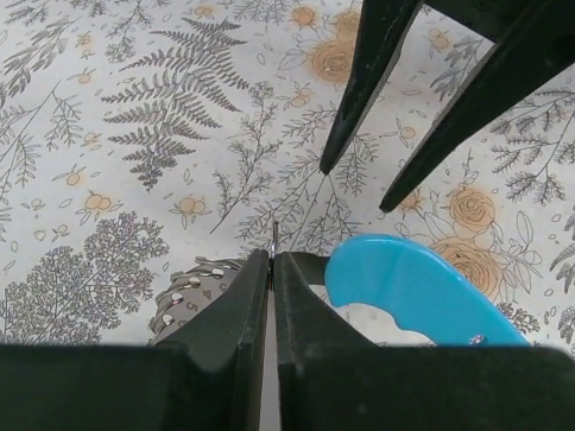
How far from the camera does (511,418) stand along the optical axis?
0.03m

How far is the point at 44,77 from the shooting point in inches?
13.25

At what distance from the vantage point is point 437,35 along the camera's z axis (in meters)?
0.34

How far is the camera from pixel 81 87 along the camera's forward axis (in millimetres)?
331

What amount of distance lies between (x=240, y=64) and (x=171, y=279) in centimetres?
16.7

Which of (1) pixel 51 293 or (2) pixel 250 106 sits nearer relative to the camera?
(1) pixel 51 293

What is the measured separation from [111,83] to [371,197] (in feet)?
0.67

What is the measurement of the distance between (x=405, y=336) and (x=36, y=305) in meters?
0.20

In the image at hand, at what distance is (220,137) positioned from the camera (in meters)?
0.30

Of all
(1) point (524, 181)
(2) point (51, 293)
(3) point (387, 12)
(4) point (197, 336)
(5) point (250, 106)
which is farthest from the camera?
(5) point (250, 106)

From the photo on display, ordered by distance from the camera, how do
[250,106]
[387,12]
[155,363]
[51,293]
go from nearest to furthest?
1. [155,363]
2. [387,12]
3. [51,293]
4. [250,106]

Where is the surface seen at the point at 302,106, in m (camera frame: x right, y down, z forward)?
(0.010, -0.075, 0.314)

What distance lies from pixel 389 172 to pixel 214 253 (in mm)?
118

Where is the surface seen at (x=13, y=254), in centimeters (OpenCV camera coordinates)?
(-16.3, 2.3, 27.1)

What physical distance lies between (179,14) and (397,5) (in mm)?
277

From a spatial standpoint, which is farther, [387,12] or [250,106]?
[250,106]

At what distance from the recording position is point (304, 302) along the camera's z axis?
101mm

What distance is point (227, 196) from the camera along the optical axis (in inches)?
11.18

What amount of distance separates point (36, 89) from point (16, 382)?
14.04 inches

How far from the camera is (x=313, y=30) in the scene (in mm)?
348

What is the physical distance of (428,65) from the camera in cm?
32.7

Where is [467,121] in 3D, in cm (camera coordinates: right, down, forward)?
(5.5, -2.9, 14.0)

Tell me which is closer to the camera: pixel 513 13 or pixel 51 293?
pixel 513 13
